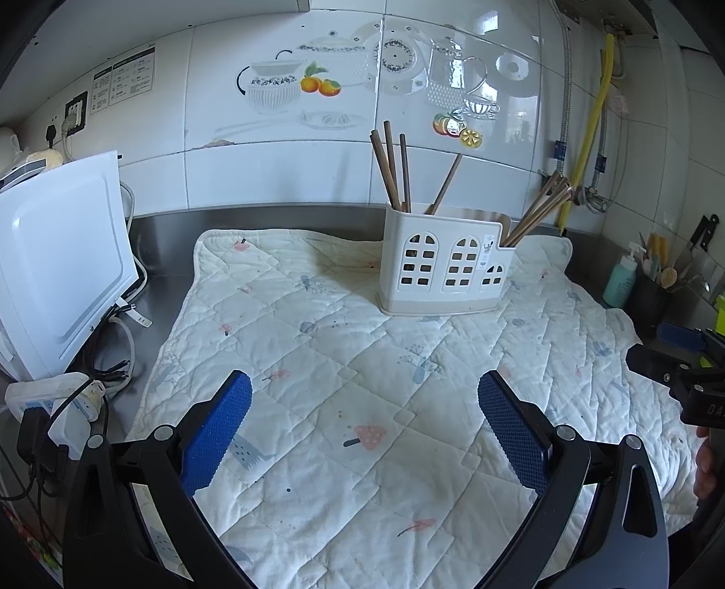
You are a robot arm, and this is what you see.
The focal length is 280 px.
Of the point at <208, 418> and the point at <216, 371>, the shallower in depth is the point at <208, 418>.
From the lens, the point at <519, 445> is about 6.8 cm away.
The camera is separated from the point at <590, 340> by 34.3 cm.
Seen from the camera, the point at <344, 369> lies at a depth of 29.0 cm.
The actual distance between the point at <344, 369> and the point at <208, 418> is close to 22.4 cm.
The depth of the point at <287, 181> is 43.4 cm.
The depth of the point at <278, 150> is 40.4 cm.
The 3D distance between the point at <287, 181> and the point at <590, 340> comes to 56.9 cm.
